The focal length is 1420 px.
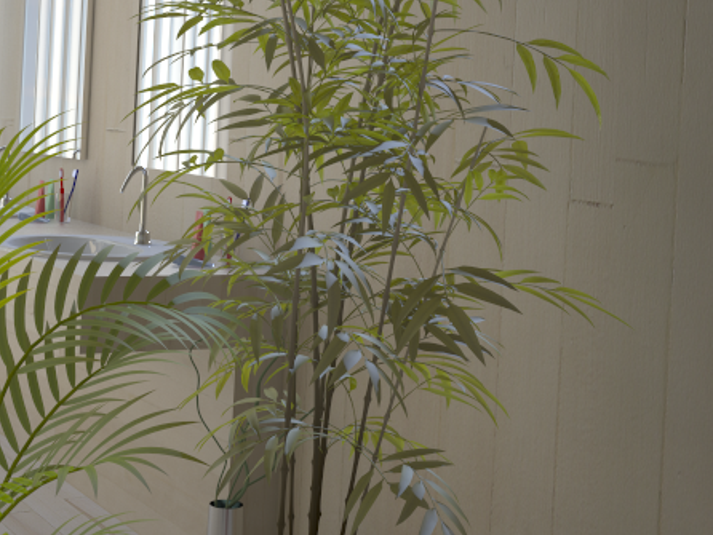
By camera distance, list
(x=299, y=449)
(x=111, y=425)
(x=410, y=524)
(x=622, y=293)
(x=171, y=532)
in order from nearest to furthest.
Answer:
(x=622, y=293)
(x=410, y=524)
(x=299, y=449)
(x=171, y=532)
(x=111, y=425)

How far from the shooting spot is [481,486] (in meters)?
2.82

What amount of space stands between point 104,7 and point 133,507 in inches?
63.1

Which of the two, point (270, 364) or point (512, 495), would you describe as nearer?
point (512, 495)

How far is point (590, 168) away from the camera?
8.30 feet

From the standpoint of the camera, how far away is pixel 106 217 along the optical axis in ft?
14.7

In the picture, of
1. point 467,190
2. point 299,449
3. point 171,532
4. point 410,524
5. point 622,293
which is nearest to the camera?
point 467,190

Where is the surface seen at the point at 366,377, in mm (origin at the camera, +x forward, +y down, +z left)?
(3171, 240, -21)

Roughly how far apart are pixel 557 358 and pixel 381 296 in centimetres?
46

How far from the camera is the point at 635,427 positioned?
2.46 m

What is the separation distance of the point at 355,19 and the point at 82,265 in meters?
1.46

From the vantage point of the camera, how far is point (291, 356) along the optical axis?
2158 mm

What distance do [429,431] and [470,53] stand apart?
2.57 ft

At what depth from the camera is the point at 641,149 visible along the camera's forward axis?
7.94 feet

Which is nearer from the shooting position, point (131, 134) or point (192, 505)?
point (192, 505)

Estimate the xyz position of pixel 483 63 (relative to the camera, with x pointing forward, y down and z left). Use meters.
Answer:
(2.79, -0.40, -0.25)

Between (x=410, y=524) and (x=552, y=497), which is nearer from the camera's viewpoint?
(x=552, y=497)

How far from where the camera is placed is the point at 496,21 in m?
2.75

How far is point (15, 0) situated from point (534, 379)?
10.8 feet

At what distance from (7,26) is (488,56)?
3.08 metres

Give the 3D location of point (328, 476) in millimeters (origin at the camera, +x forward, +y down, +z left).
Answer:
(3317, 477, 67)

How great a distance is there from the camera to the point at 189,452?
3.64 meters

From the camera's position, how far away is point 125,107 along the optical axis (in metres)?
4.34
